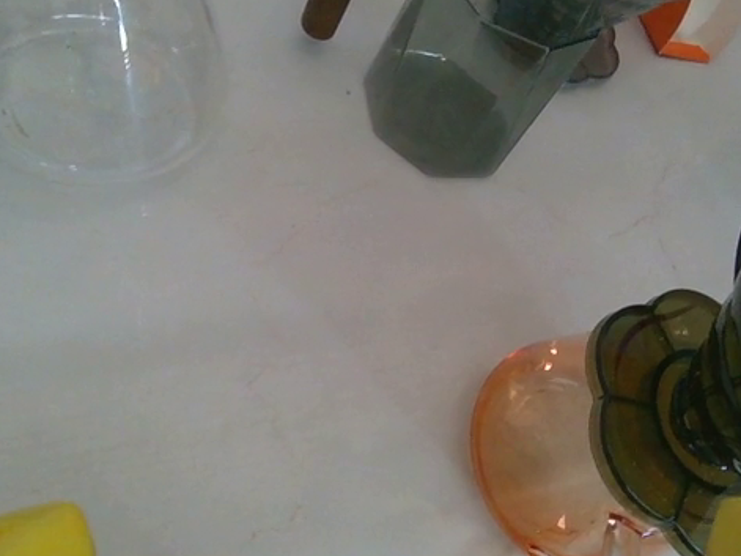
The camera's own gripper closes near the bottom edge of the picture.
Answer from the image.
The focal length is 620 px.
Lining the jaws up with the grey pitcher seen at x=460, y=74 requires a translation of 1.1 in right and 1.7 in up.
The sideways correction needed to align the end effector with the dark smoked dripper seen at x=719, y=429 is 3.4 in right.
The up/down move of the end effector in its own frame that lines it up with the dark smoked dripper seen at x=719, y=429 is 1.2 in down.
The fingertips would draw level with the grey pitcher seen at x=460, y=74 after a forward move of 8.9 in.
